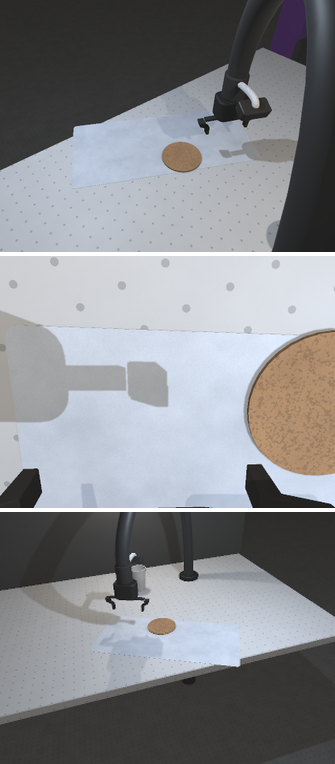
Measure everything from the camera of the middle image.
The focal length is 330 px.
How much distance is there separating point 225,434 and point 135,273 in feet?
0.386

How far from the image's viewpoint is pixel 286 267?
0.601 ft

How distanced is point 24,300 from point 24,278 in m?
0.012

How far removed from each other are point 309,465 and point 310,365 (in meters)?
0.072

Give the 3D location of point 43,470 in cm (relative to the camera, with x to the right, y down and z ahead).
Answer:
(-8.7, 6.3, 23.0)

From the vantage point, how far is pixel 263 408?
20.8 centimetres

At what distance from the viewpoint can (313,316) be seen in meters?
0.192

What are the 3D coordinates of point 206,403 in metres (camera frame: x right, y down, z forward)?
(0.025, 0.014, 0.211)

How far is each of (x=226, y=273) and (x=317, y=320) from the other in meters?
0.061

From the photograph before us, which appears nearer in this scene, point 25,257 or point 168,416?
point 25,257

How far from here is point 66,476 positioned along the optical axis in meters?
0.231

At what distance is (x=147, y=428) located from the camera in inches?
8.58

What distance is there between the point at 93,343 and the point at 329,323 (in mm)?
142

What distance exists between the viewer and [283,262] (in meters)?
0.182

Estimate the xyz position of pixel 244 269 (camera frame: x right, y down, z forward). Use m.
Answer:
(0.044, -0.064, 0.184)

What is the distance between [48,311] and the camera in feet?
0.634

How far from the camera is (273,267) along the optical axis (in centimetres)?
18.3

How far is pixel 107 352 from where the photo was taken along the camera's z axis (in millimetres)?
201
